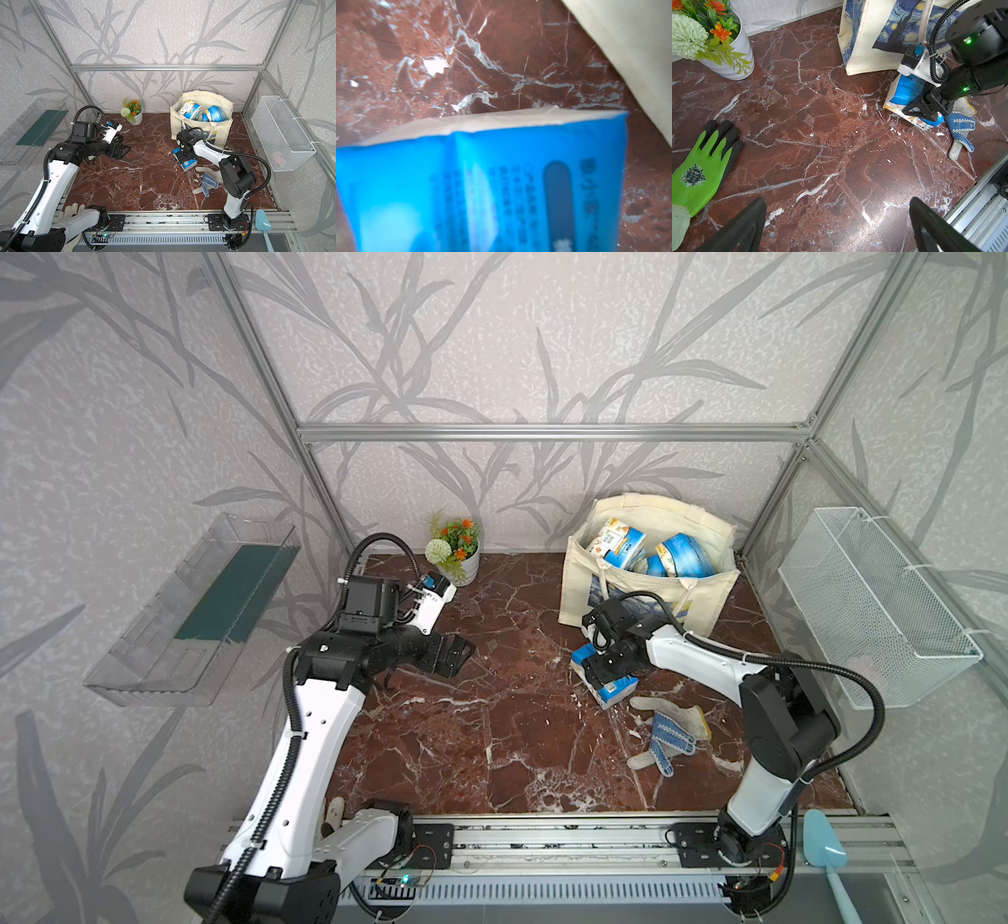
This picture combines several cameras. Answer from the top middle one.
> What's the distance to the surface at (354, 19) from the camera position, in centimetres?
about 11.8cm
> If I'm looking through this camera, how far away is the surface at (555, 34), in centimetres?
about 12.2cm
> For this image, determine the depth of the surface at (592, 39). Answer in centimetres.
about 12.4cm
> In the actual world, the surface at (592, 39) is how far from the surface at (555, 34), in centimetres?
about 3.1cm
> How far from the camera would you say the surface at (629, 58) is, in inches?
about 4.6in
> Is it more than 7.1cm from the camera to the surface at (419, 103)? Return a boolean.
true
